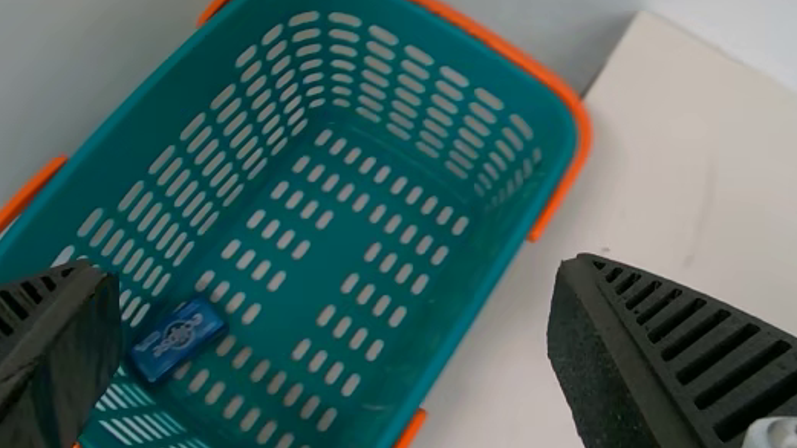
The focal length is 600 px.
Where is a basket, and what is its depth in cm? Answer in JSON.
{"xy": [337, 165], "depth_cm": 59.3}
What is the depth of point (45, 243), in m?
0.380
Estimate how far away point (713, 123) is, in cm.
48.4
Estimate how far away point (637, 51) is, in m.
0.506
